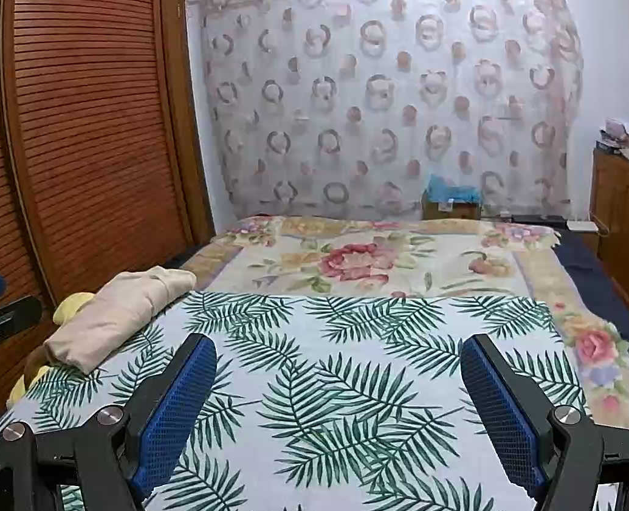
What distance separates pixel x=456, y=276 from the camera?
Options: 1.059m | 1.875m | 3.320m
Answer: 1.059m
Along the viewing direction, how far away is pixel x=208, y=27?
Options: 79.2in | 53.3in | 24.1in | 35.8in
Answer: 79.2in
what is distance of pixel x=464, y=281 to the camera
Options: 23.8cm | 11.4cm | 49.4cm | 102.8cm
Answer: 102.8cm
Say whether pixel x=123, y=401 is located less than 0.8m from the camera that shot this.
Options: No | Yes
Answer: Yes
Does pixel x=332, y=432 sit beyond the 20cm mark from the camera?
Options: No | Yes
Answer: Yes
